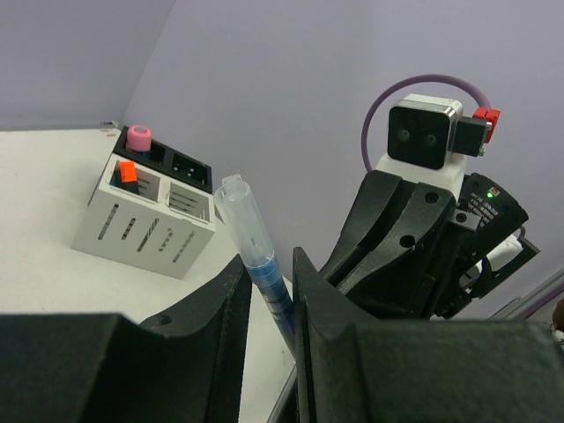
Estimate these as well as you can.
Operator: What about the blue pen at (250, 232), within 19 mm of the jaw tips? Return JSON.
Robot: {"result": false}
